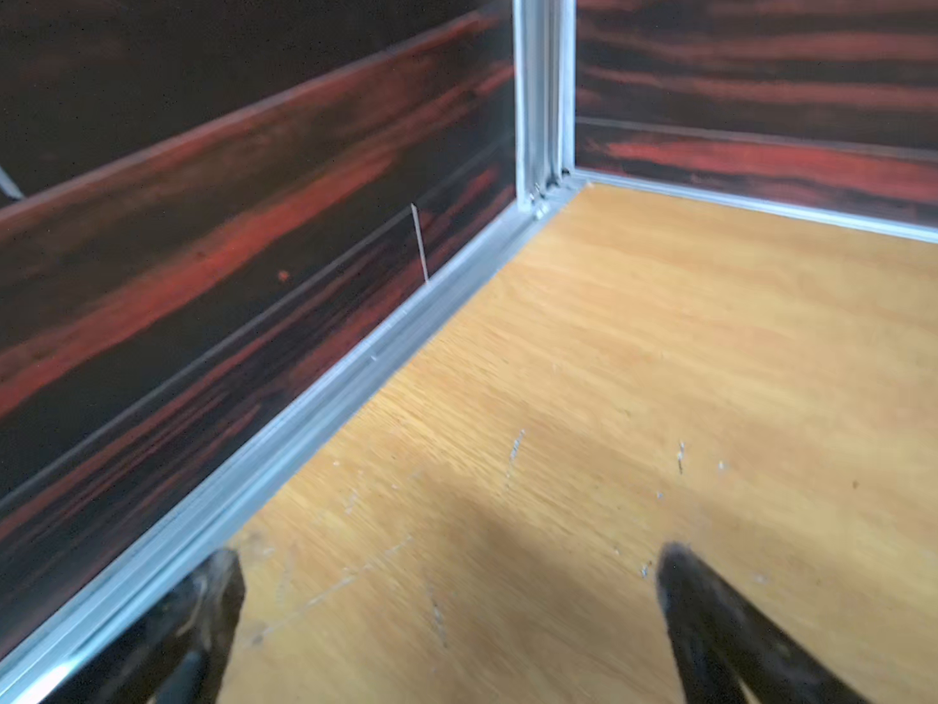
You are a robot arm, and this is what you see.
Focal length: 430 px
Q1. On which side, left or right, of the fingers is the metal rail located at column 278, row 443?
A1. left

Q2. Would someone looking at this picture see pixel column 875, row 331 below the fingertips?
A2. no

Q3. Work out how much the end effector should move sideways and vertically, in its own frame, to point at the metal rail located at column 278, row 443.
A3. left: 11.2 cm, then down: 11.9 cm

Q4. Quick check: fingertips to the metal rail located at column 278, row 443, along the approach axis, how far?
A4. 17.2 cm

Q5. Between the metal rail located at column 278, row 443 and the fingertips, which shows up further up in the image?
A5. the metal rail located at column 278, row 443

